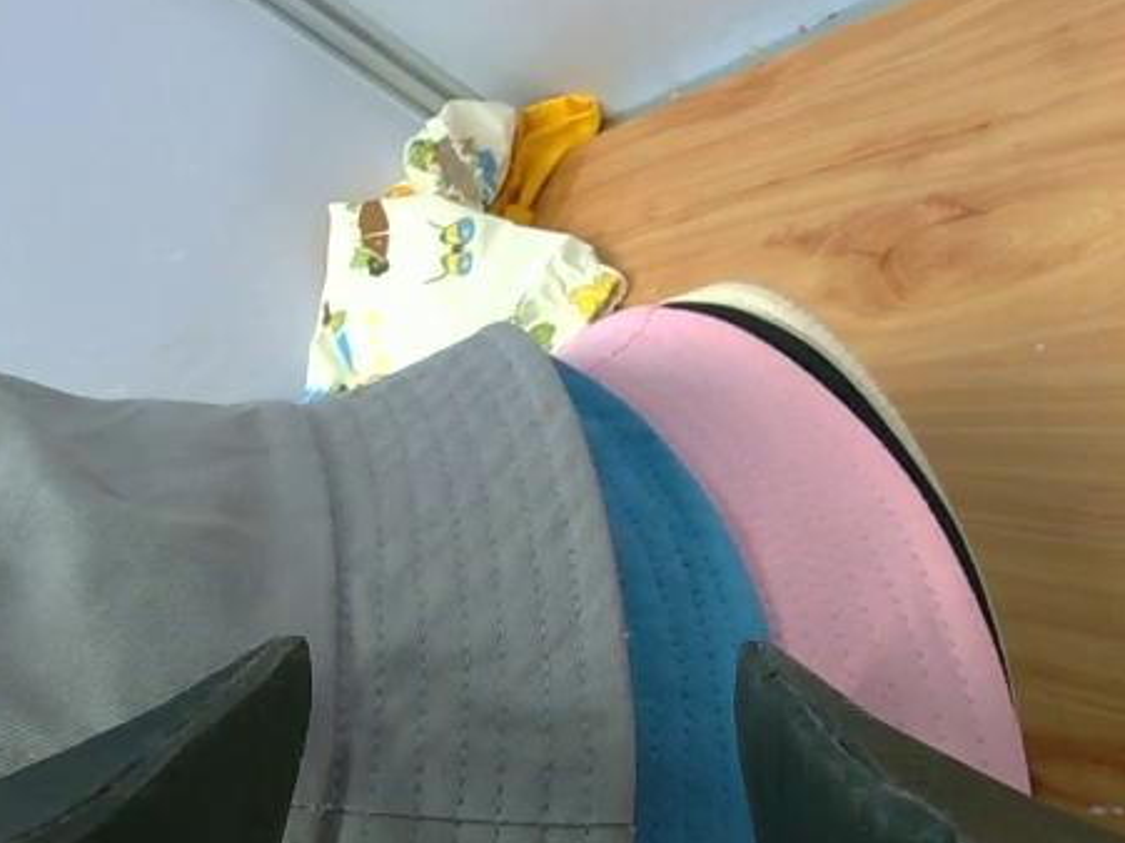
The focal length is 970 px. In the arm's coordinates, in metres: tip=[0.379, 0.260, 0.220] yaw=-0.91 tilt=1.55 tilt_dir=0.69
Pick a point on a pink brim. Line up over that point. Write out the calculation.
Pink brim: pixel (864, 592)
Going straight down, the gripper lands at: (572, 686)
Error right in the image ≈ 0.024 m
Error up in the image ≈ 0.029 m
Image right, in the arm's axes = (cos(yaw), sin(yaw)) = (cos(-0.91), sin(-0.91)) = (0.614, -0.790)
Image up, in the arm's axes = (-sin(yaw), cos(yaw)) = (0.790, 0.614)
Move = error right * image right + error up * image up = 0.024 * (0.614, -0.790) + 0.029 * (0.790, 0.614) = (0.038, -0.001) m
Target = tip + move = (0.379, 0.260) + (0.038, -0.001) = (0.417, 0.259) m
Distance to move = sqrt(0.038^2 + (-0.001)^2) = 0.038 m
Lined up before the move (within 0.02 m)? 0.038 >= 0.02, so no
